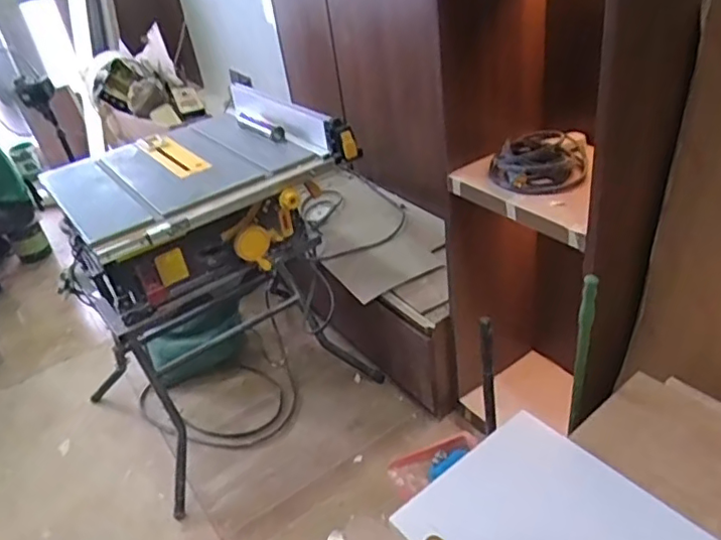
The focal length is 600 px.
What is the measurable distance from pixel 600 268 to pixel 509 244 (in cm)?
25.5

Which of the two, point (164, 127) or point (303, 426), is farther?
point (164, 127)

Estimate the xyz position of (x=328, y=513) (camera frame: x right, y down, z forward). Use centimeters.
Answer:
(-8.8, 67.1, 167.0)

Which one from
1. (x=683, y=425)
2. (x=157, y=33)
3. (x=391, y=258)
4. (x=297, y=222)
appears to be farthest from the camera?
(x=157, y=33)

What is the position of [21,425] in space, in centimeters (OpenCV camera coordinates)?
(-121.5, 55.8, 217.0)

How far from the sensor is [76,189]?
1833mm

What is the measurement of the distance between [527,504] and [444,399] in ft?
2.768

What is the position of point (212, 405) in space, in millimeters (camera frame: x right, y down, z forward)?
(-490, 450, 2009)

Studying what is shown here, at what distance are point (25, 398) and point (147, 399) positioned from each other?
0.495 meters

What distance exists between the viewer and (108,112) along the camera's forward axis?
2445 millimetres

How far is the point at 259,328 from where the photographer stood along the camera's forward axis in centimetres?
236.3

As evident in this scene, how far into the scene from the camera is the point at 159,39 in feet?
8.375

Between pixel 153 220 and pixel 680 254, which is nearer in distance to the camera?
pixel 680 254

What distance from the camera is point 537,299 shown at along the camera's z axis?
1.673 m

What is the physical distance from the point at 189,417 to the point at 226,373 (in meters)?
0.251

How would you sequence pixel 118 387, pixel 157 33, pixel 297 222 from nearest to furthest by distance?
pixel 297 222
pixel 118 387
pixel 157 33

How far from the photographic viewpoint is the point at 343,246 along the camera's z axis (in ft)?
7.211

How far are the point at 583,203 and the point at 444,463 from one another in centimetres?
84.4

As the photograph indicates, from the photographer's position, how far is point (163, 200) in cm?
156.6

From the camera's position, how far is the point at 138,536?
68.48 inches

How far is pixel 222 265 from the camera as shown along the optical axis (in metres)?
1.805

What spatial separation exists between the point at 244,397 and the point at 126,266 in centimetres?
73.4

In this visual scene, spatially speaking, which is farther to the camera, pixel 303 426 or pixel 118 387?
pixel 118 387
